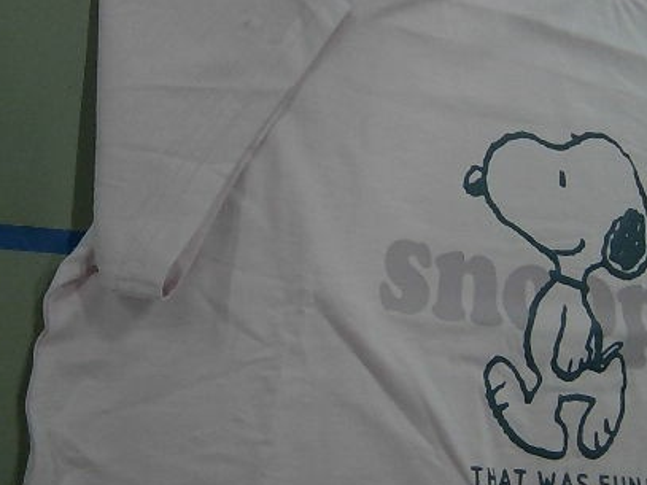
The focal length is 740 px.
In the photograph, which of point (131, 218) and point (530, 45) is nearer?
point (131, 218)

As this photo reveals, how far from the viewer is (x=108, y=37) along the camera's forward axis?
313 mm

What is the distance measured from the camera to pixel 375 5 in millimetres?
367

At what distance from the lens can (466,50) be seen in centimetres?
38.4

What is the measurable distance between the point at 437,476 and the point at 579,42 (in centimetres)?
24.7

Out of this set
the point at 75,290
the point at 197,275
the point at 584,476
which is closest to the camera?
the point at 75,290

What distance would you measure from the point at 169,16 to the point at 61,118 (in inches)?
2.64

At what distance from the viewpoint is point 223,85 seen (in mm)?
331

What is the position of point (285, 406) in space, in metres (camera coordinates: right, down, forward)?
(-0.017, 0.071, 0.327)

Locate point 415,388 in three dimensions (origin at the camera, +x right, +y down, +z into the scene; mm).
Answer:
(43, 68, 350)

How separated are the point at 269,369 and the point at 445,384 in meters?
0.09

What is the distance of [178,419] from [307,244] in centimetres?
9.3

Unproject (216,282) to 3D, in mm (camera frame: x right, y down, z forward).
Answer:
(-46, 17, 321)

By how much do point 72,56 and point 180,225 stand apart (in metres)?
0.09

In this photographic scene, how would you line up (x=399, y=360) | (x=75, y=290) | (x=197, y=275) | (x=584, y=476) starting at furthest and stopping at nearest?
(x=584, y=476) → (x=399, y=360) → (x=197, y=275) → (x=75, y=290)

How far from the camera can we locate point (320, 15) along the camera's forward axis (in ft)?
1.16

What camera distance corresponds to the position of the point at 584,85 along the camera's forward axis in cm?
41.1

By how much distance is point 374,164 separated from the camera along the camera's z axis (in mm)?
356

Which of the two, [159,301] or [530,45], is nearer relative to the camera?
[159,301]

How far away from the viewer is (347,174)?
1.147ft

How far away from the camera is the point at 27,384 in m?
0.29

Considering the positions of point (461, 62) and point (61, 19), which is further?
point (461, 62)

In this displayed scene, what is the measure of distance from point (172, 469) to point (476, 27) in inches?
10.39
